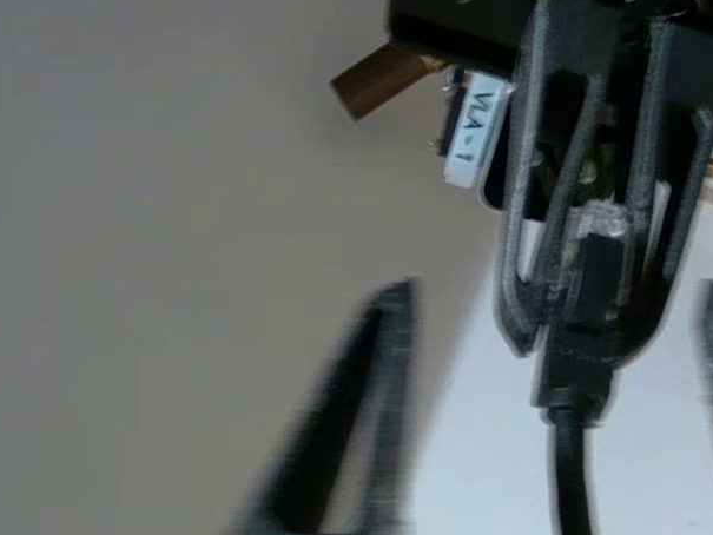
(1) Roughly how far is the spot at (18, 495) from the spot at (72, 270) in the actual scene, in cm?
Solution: 14.1 cm
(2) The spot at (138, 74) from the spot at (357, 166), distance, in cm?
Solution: 16.9 cm
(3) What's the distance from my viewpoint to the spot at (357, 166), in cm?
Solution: 56.9 cm
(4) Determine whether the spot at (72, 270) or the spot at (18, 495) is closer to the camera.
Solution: the spot at (18, 495)
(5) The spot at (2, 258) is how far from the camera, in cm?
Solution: 51.2 cm
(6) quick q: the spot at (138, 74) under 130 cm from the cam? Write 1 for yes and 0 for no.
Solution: 1
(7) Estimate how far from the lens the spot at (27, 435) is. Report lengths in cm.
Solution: 45.6 cm
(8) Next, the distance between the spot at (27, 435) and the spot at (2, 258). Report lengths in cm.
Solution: 11.7 cm
